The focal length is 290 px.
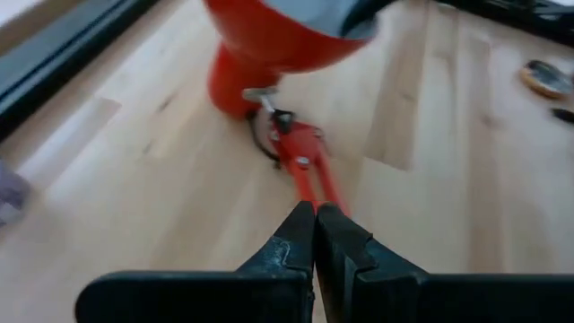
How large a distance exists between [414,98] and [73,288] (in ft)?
1.105

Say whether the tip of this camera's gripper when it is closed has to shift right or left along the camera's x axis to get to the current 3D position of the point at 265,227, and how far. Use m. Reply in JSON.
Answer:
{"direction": "left", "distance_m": 0.028}

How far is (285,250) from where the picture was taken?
0.217 feet

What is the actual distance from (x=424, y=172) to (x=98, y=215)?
26.7 cm

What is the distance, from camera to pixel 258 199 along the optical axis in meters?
0.228

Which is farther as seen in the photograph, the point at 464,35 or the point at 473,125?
the point at 464,35

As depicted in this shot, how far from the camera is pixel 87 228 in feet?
0.650

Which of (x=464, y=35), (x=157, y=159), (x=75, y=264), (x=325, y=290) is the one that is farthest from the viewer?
(x=464, y=35)

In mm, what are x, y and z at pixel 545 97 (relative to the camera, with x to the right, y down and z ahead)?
(310, -81, 348)

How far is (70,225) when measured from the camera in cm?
19.7

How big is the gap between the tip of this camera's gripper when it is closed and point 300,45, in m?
0.092

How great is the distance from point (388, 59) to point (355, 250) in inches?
12.80

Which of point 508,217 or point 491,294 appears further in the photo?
point 508,217

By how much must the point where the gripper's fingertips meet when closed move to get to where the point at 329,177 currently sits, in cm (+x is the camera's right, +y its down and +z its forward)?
(2.1, -0.9, 11.2)

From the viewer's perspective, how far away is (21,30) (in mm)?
317

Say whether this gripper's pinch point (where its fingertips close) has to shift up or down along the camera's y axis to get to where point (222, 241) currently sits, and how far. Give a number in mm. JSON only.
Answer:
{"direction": "down", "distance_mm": 36}

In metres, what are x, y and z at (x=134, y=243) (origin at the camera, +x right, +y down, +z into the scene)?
(-0.106, 0.054, 0.198)

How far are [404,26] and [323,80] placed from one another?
16.8cm

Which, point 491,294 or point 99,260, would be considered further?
point 99,260

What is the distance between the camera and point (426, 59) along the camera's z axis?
351 millimetres

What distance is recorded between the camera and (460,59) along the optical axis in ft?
1.188

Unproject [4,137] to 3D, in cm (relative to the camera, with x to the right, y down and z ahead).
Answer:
(-21.9, -2.0, 22.1)

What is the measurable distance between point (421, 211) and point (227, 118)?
187 mm

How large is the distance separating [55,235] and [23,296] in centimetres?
3.7

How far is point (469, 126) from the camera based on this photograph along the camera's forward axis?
30.3 cm

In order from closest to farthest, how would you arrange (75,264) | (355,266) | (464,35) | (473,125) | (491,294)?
(491,294)
(355,266)
(75,264)
(473,125)
(464,35)

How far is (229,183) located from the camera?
23.1 centimetres
